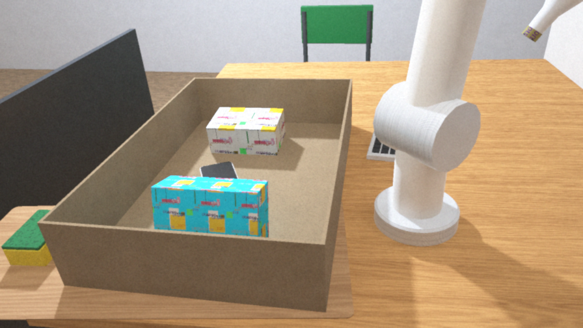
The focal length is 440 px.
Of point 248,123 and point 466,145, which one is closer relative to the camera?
point 466,145

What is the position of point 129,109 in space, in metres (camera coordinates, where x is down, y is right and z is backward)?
(-0.196, -0.583, -1.574)

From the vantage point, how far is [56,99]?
1181mm

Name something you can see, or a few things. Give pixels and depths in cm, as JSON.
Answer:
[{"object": "box", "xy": [246, 131], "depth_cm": 95.3}]

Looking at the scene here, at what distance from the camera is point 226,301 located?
0.618 m

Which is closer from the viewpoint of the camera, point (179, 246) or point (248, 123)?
point (179, 246)

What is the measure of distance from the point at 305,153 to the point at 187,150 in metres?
0.277

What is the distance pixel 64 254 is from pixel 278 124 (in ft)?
1.667

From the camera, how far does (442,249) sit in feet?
2.267

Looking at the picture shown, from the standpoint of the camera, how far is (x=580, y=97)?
117.6 cm

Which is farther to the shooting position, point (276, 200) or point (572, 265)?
point (276, 200)

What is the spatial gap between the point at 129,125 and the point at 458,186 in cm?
117.8

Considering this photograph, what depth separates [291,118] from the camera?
111.6 cm

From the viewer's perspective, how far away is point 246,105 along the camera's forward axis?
1120mm

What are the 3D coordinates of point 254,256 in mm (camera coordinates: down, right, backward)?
(119, -47, -564)

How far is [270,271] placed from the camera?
0.572 metres

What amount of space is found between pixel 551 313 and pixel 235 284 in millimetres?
420

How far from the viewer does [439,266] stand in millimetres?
659
